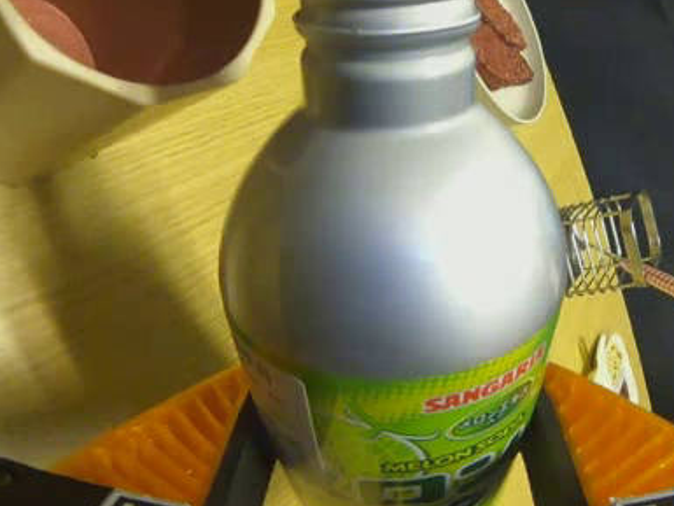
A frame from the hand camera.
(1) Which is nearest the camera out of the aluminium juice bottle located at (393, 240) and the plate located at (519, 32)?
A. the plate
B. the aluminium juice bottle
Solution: B
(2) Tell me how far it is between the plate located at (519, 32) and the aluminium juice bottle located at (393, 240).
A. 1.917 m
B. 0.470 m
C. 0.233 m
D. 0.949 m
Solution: B
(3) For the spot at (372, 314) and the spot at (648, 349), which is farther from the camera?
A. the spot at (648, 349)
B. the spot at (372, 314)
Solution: A
